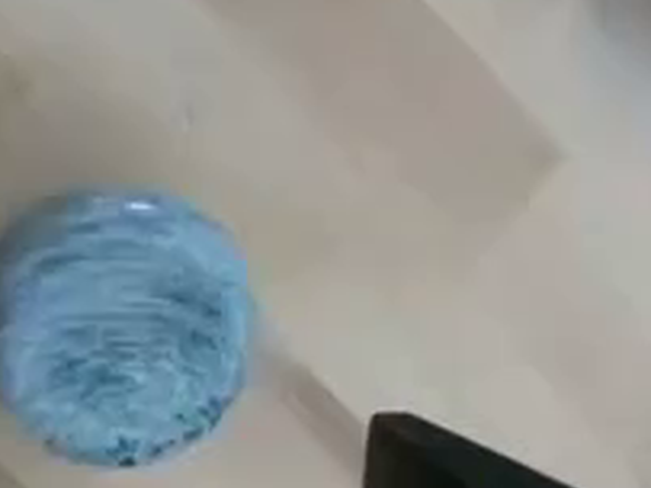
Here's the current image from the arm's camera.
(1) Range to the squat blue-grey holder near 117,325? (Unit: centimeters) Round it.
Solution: 23 centimeters
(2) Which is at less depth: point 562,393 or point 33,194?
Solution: point 33,194
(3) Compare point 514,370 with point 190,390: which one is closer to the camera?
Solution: point 190,390
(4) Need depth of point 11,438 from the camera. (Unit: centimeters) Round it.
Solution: 26 centimeters
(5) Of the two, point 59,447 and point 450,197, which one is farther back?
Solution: point 450,197
